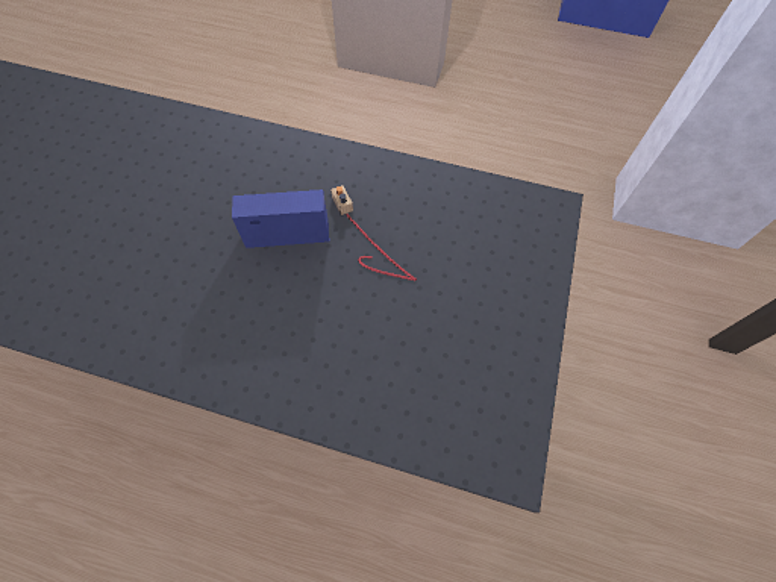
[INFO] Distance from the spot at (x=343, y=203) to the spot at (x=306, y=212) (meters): 0.149
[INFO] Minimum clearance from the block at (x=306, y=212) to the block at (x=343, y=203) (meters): 0.037
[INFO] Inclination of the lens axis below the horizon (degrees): 63
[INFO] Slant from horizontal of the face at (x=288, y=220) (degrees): 88
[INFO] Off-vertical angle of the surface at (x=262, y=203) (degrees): 90
